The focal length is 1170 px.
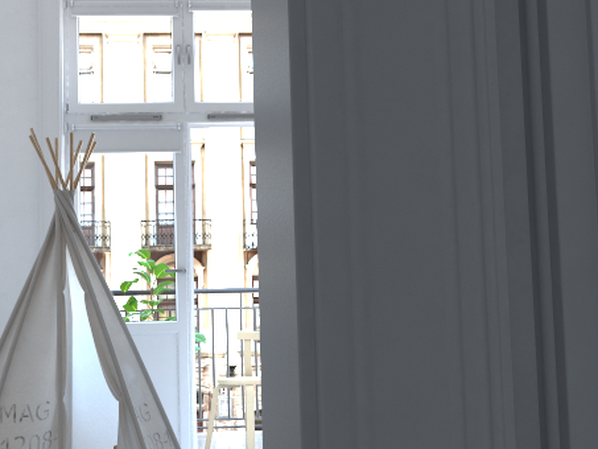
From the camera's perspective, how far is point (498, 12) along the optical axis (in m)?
0.73

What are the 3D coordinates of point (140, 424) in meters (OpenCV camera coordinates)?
(-0.69, 0.87, 5.10)

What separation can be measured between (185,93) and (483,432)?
558cm

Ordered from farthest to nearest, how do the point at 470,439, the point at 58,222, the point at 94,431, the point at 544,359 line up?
the point at 94,431 > the point at 58,222 > the point at 544,359 > the point at 470,439

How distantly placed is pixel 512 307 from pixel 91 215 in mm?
5447

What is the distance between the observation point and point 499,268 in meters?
0.66

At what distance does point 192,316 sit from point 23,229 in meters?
0.98

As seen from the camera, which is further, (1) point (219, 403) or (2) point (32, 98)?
(1) point (219, 403)

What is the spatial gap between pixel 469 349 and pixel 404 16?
0.63ft

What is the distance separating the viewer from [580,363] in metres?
0.68

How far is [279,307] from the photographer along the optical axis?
0.75m

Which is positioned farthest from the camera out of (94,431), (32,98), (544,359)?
(32,98)

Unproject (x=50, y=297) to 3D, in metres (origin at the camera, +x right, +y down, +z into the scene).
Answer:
(-1.09, 0.32, 5.11)

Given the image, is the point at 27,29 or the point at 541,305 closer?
the point at 541,305

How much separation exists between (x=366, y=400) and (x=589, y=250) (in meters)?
0.16

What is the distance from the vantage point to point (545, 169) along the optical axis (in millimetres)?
704

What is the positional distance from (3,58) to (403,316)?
554 centimetres

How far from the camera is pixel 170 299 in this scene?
19.9 feet

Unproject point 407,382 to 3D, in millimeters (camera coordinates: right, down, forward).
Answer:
(59, 87, 656)

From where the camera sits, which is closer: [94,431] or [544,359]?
[544,359]

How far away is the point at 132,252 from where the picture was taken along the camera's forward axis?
6.05 meters

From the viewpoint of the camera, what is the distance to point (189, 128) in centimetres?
617

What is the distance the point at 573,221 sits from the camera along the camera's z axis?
69 cm
